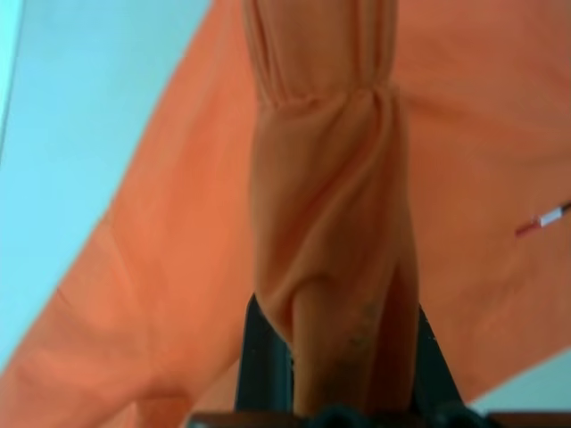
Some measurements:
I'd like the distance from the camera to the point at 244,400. About 2.4 in from the camera.
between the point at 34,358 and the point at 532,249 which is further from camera The more distant is the point at 34,358.
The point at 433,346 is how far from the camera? Around 2.7 in.
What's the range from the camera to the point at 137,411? Close to 7.2 in.
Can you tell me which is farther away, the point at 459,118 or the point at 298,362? The point at 459,118 sits farther back.
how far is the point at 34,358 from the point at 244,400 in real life About 7.7 in.
